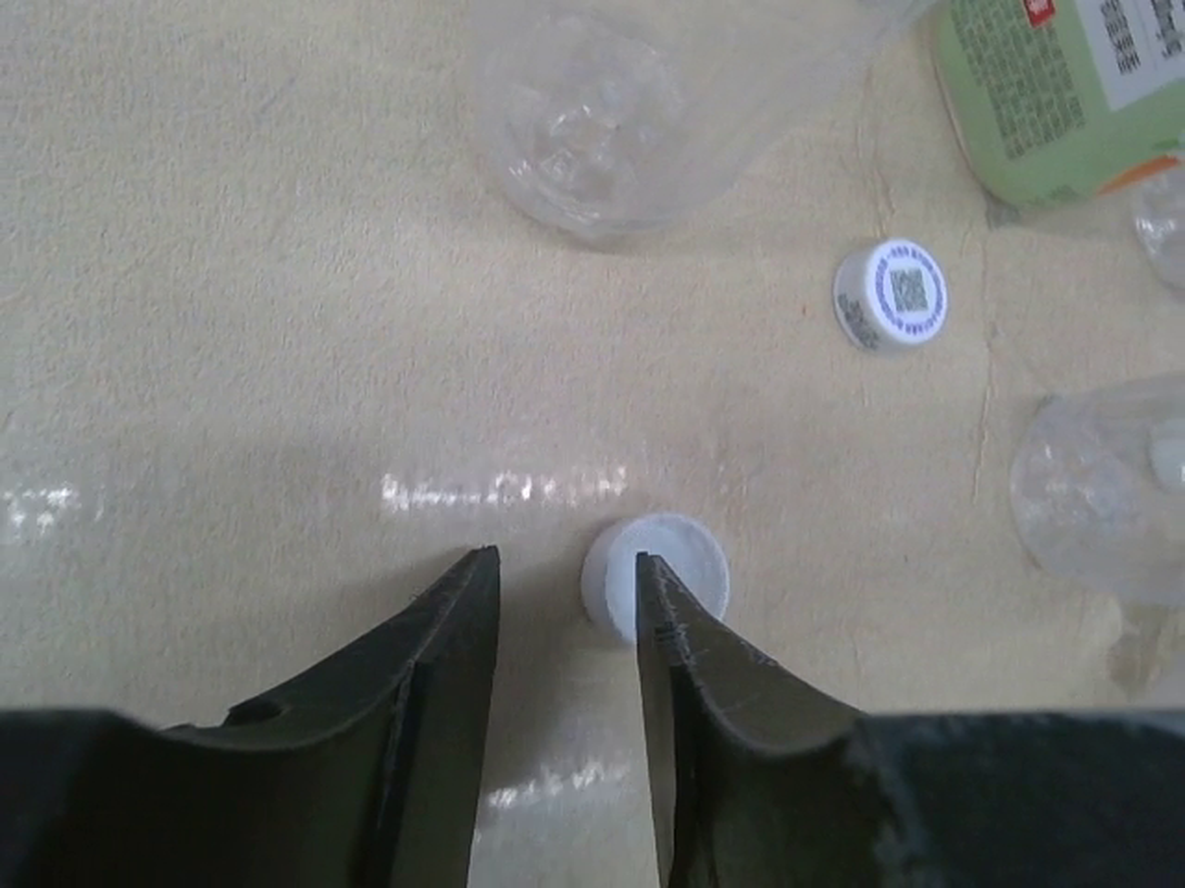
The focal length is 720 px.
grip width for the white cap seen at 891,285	31 mm
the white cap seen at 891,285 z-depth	189 mm
